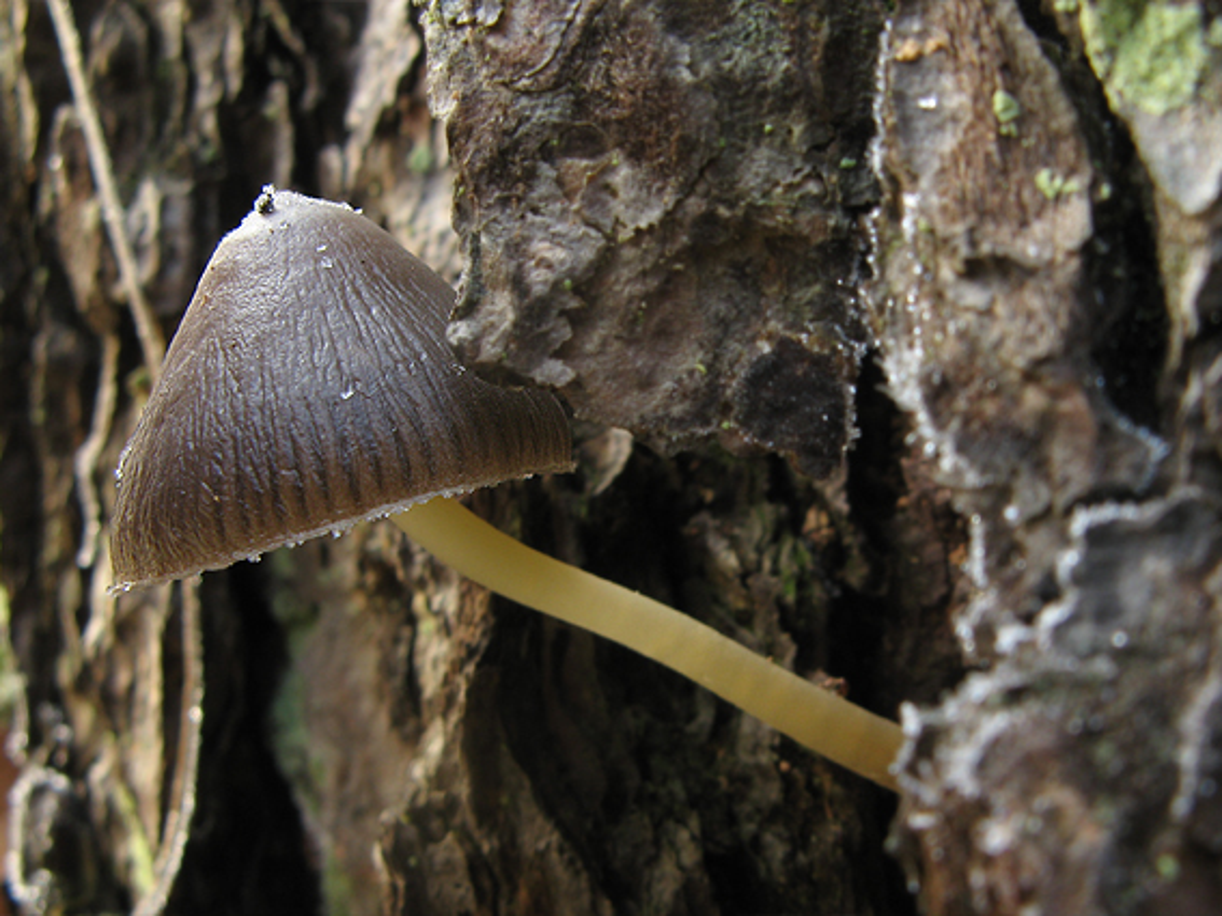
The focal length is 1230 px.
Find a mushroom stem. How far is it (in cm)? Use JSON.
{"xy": [656, 636], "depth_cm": 5.3}
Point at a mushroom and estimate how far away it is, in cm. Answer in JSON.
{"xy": [378, 440], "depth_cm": 4.8}
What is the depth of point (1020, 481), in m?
0.040
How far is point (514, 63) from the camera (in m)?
0.049
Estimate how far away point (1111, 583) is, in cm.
3.7
